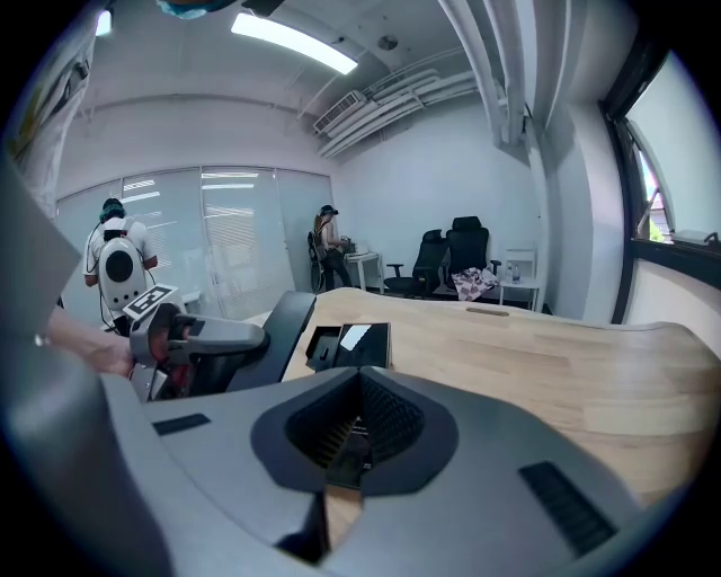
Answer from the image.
[INFO] the surface at <388, 127> depth from viewpoint: 7.2 feet
[INFO] the person located at <328, 254> distance from the surface at <222, 225>: 5.2 feet
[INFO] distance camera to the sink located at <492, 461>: no sink in this image
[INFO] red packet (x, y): no red packet visible
